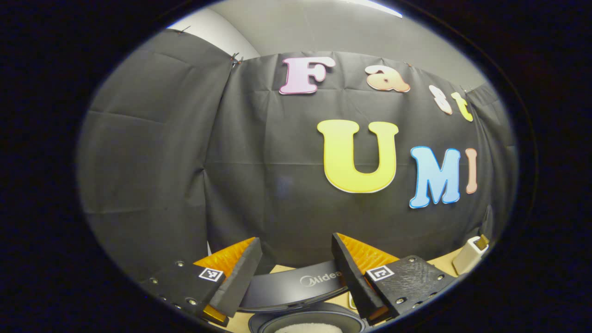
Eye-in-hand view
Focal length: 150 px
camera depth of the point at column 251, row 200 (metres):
0.59
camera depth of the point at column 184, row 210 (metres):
0.48
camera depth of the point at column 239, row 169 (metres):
0.60
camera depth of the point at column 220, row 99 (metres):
0.68
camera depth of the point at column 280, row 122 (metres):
0.62
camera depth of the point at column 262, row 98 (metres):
0.66
